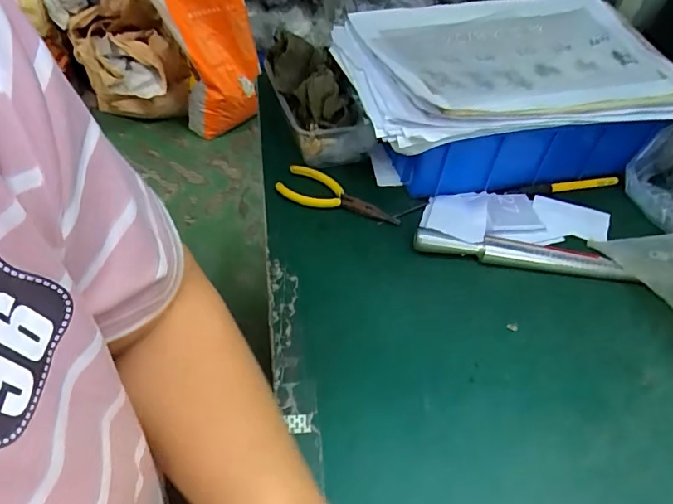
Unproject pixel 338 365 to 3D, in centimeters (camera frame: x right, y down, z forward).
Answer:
(0.1, 8.4, 35.6)

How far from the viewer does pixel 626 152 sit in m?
0.496

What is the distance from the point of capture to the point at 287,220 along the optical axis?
0.468 m

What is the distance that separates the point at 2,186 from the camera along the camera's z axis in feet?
0.483

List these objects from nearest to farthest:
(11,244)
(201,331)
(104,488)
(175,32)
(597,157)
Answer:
(11,244)
(104,488)
(201,331)
(597,157)
(175,32)

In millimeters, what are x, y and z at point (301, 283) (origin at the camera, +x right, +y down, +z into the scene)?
(-31, 28, 416)

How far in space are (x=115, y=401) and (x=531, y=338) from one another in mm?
313

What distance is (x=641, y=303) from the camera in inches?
16.57

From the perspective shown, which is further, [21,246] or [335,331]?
[335,331]

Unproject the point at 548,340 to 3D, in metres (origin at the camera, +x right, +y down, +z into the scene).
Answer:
(0.170, 0.071, 0.390)

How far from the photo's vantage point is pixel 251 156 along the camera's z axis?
1783mm

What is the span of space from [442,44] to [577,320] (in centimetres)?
30.2

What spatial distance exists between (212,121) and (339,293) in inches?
68.83

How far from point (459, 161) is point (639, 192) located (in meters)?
0.195

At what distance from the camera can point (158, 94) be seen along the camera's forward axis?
1.929 m

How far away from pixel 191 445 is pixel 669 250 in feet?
1.442

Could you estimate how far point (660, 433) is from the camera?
0.342 meters

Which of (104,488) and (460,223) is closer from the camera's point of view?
(104,488)

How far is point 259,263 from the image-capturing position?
150.8 cm

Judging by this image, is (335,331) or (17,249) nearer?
(17,249)

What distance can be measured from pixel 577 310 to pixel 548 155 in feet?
0.527

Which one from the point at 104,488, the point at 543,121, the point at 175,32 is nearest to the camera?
the point at 104,488

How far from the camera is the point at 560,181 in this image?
514 mm
